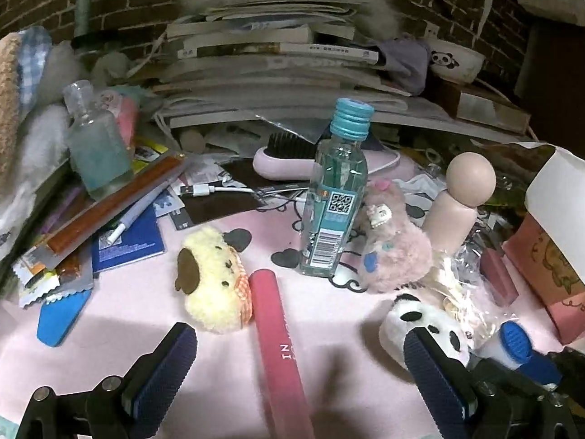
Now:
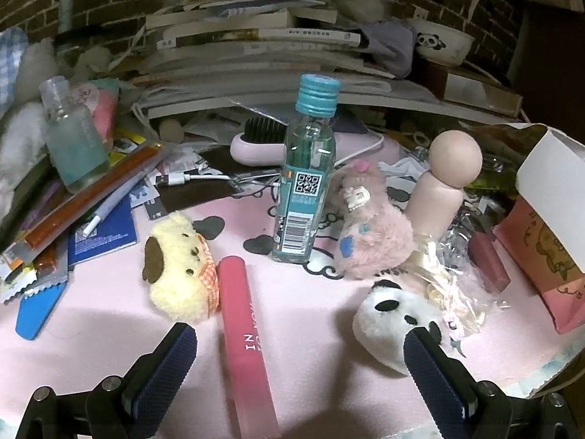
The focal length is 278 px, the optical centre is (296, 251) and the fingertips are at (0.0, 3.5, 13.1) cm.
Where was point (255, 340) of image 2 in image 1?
[290, 350]
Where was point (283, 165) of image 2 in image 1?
[316, 184]
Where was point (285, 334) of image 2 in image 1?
[315, 344]
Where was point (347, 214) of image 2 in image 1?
[369, 230]
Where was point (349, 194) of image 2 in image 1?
[372, 212]
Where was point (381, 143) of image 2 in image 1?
[398, 160]
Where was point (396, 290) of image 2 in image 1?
[418, 303]
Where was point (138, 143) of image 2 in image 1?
[161, 152]
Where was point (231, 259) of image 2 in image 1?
[263, 272]
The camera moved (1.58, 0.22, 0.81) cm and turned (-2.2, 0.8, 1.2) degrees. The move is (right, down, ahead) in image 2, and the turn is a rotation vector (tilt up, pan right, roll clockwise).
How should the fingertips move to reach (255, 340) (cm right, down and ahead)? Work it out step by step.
Match in image 1: (290, 350)
Lens distortion: small
Corrected for the turn = (290, 350) rotated by (2.2, -0.8, -1.2) degrees = (288, 338)
Disparity in x = 288 − 255 = 33 px
Pixels from centre = 288 − 296 = -8 px
Depth = (focal length × move right − pixels from centre × move ahead) ÷ disparity = (278 × 1.58 − (-8) × 0.81) ÷ 33 = (439.24 − (-6.48)) ÷ 33 = 445.72 ÷ 33 = 13.5 cm
Right of the camera ≈ -2.1 cm
Down from the camera ≈ 4.5 cm
Offset = (right, down, depth) − fingertips = (-2.1, 4.5, 13.5) − (0.0, 3.5, 13.1) = (-2.1, 1.0, 0.4) cm
Between the fingers? maybe
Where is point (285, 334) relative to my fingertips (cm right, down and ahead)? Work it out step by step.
Match in image 1: (315, 344)
Lens distortion: small
Corrected for the turn = (315, 344) rotated by (2.2, -0.8, -1.2) degrees = (313, 332)
Disparity in x = 313 − 285 = 28 px
Pixels from centre = 313 − 296 = 17 px
Depth = (focal length × move right − pixels from centre × move ahead) ÷ disparity = (278 × 1.58 − 17 × 0.81) ÷ 28 = (439.24 − 13.77) ÷ 28 = 425.47 ÷ 28 = 15.2 cm
Right of the camera = (x − centre x) × depth ÷ focal length = (285 − 296) × 15.2 ÷ 278 = -0.6 cm
Down from the camera = (y − centre y) × depth ÷ focal length = (334 − 251) × 15.2 ÷ 278 = 4.5 cm
Offset = (right, down, depth) − fingertips = (-0.6, 4.5, 15.2) − (0.0, 3.5, 13.1) = (-0.6, 1.0, 2.1) cm
Between the fingers? no
